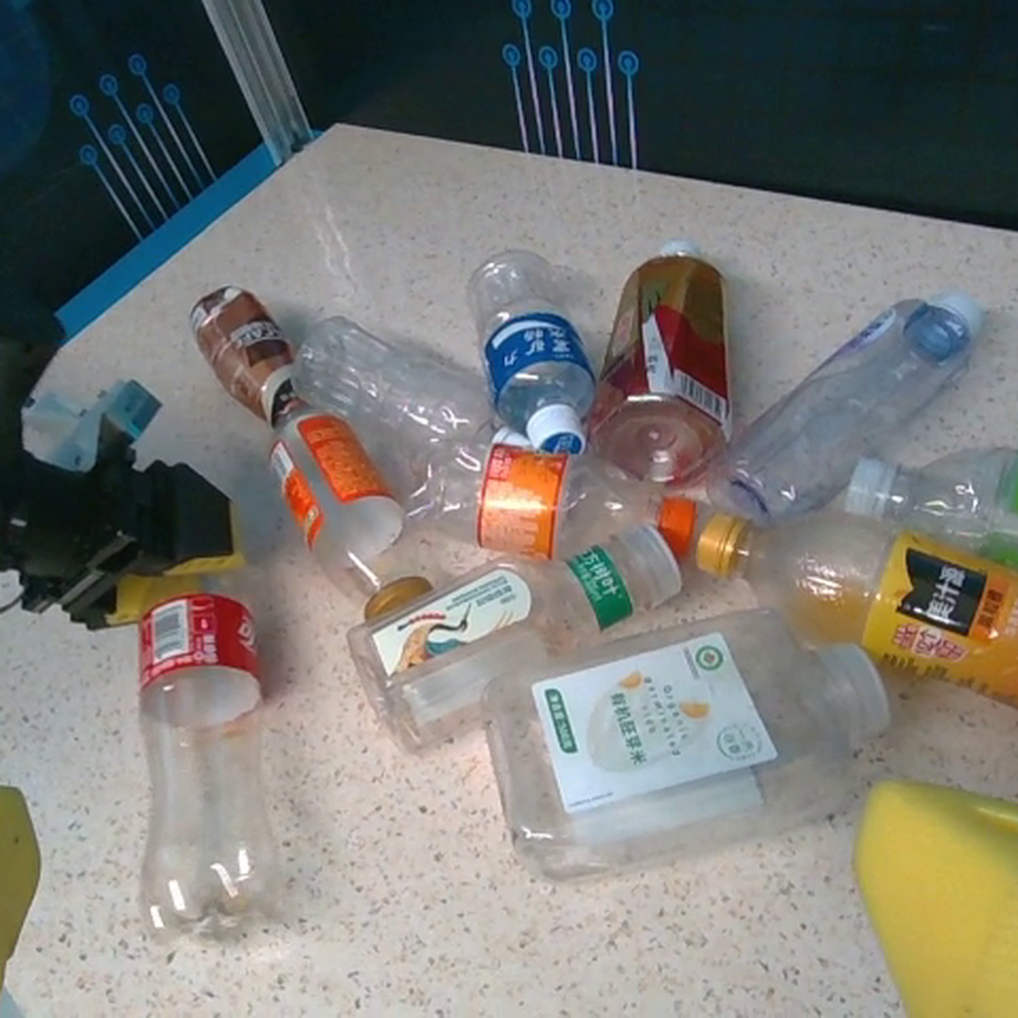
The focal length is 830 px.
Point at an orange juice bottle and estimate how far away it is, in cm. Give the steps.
Location: (932, 609)
Edges: (890, 670), (932, 541)
Apparent span = sqrt((932 - 890)^2 + (670 - 541)^2) = 136 px
Actual span: about 5.8 cm
Depth = focal length * actual span / apparent span = 830 * 5.8 / 136 = 35.4 cm
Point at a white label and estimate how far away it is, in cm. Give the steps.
Location: (660, 720)
Edges: (550, 750), (748, 696)
Apparent span = sqrt((748 - 550)^2 + (750 - 696)^2) = 205 px
Actual span: about 8.5 cm
Depth = focal length * actual span / apparent span = 830 * 8.5 / 205 = 34.4 cm
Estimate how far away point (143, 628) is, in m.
0.436
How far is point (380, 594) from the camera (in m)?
0.432
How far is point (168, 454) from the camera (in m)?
0.619
